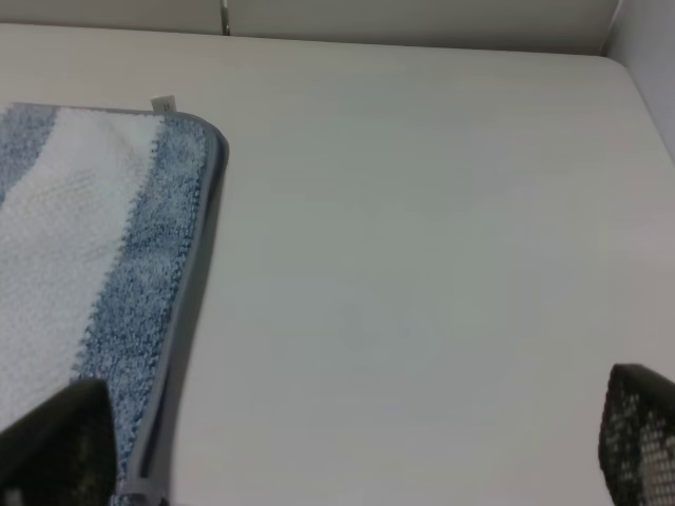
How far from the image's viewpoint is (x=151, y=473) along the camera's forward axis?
1.186 ft

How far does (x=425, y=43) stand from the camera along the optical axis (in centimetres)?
72.2

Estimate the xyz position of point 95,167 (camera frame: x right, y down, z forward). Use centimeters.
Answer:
(-19.2, -6.9, 50.7)

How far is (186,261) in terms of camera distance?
1.458 ft

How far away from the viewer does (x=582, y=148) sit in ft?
1.910

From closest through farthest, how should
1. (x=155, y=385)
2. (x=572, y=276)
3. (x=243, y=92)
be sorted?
(x=155, y=385)
(x=572, y=276)
(x=243, y=92)

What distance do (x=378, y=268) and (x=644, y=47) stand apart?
393 mm

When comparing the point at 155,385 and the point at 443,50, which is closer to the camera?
the point at 155,385

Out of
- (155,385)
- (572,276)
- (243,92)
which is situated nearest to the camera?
(155,385)

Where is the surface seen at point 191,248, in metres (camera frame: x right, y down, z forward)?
(-0.106, -0.005, 0.454)

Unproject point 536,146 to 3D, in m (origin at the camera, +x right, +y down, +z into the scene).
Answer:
(0.175, -0.098, 0.580)

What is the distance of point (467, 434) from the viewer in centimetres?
39.2

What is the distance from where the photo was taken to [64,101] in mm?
572

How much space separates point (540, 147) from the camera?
579 millimetres

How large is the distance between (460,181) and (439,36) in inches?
9.90

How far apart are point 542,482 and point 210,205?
0.305m

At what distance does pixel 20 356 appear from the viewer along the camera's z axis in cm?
39.3

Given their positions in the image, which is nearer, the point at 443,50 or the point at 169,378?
the point at 169,378

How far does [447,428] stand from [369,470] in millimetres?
56

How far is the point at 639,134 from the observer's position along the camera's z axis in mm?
601

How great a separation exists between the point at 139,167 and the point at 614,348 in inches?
14.74

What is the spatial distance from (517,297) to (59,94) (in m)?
0.431
